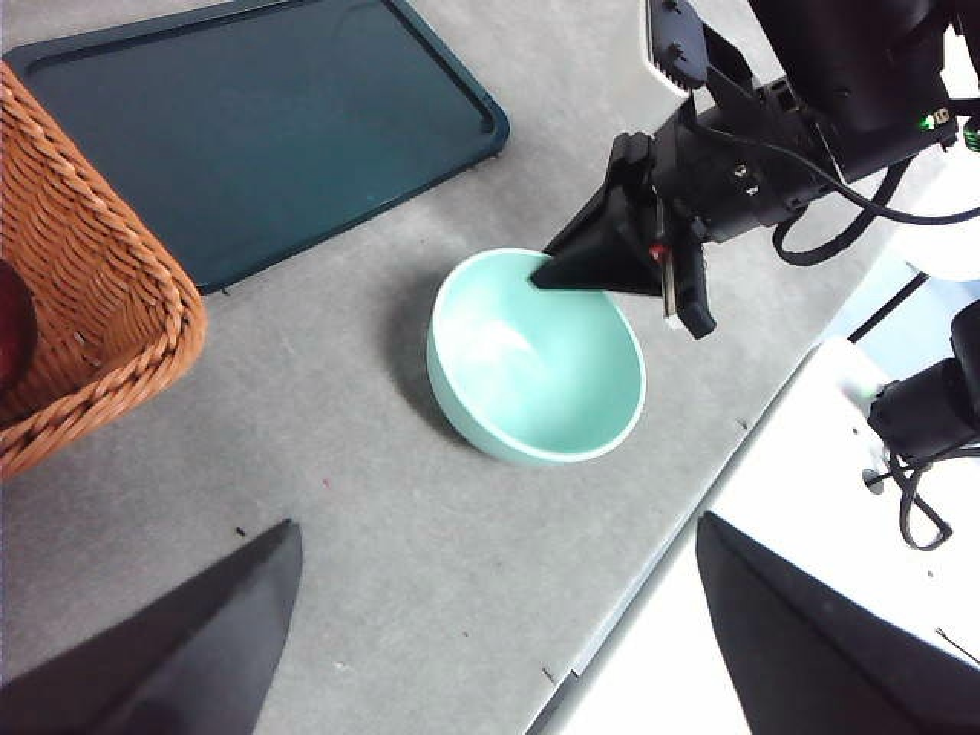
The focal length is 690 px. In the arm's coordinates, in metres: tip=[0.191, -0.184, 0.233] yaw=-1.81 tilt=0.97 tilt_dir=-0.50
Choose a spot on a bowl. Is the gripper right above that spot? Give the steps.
Bowl: at (535, 359)
Where the gripper would land: (322, 698)
Error right in the image ≈ 0.099 m
Error up in the image ≈ 0.188 m
Image right, in the arm's axes = (cos(yaw), sin(yaw)) = (cos(-1.81), sin(-1.81)) = (-0.237, -0.972)
Image up, in the arm's axes = (-sin(yaw), cos(yaw)) = (0.972, -0.237)
Move = error right × image right + error up × image up = 0.099 × (-0.237, -0.972) + 0.188 × (0.972, -0.237) = (0.159, -0.141) m
Goal = tip + move = (0.191, -0.184) + (0.159, -0.141) = (0.350, -0.325) m
Distance to move = √(0.159² + (-0.141)²) = 0.213 m
Lined up (within 0.02 m)? 0.213 ≥ 0.02, so no
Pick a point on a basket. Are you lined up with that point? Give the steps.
Basket: at (94, 307)
Where the gripper would land: (322, 698)
Error right in the image ≈ -0.121 m
Error up in the image ≈ 0.142 m
Image right, in the arm's axes = (cos(yaw), sin(yaw)) = (cos(-1.81), sin(-1.81)) = (-0.237, -0.972)
Image up, in the arm's axes = (-sin(yaw), cos(yaw)) = (0.972, -0.237)
Move = error right × image right + error up × image up = -0.121 × (-0.237, -0.972) + 0.142 × (0.972, -0.237) = (0.167, 0.084) m
Goal = tip + move = (0.191, -0.184) + (0.167, 0.084) = (0.358, -0.100) m
Distance to move = √(0.167² + 0.084²) = 0.187 m
Lined up (within 0.02 m)? 0.187 ≥ 0.02, so no
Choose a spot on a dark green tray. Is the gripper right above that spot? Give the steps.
Dark green tray: at (261, 123)
Where the gripper would land: (322, 698)
Error right in the image ≈ -0.079 m
Error up in the image ≈ 0.298 m
Image right, in the arm's axes = (cos(yaw), sin(yaw)) = (cos(-1.81), sin(-1.81)) = (-0.237, -0.972)
Image up, in the arm's axes = (-sin(yaw), cos(yaw)) = (0.972, -0.237)
Move = error right × image right + error up × image up = -0.079 × (-0.237, -0.972) + 0.298 × (0.972, -0.237) = (0.308, 0.006) m
Goal = tip + move = (0.191, -0.184) + (0.308, 0.006) = (0.499, -0.178) m
Distance to move = √(0.308² + 0.006²) = 0.308 m
Lined up (within 0.02 m)? 0.308 ≥ 0.02, so no
